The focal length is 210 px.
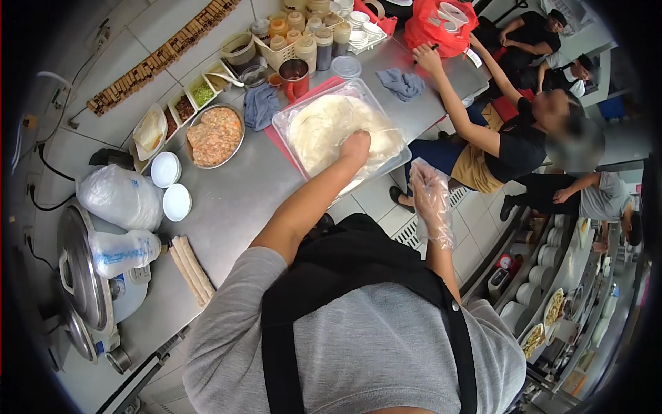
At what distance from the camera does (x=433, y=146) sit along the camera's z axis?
1513 millimetres

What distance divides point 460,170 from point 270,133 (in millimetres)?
882

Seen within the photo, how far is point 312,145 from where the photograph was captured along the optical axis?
1.800 feet

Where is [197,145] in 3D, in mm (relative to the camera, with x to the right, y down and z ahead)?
(-359, -160, 450)

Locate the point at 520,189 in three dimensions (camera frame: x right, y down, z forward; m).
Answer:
(1.821, -0.175, 1.489)

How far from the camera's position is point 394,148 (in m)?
0.565

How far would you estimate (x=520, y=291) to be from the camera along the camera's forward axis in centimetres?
95.5

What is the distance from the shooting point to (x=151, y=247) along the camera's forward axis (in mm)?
410

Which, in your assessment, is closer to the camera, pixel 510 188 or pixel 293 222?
pixel 293 222

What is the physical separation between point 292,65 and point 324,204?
1.319 feet

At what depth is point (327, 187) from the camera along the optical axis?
403mm

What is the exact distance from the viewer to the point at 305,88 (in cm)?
56.1

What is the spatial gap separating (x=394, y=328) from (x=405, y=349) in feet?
0.105

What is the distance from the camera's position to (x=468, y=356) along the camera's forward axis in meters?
0.144

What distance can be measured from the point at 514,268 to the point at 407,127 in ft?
4.627

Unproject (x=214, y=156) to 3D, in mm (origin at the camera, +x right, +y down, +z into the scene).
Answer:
(-328, -138, 496)

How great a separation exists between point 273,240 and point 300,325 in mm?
151

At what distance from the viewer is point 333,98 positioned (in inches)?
21.82

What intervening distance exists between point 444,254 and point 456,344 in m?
0.232
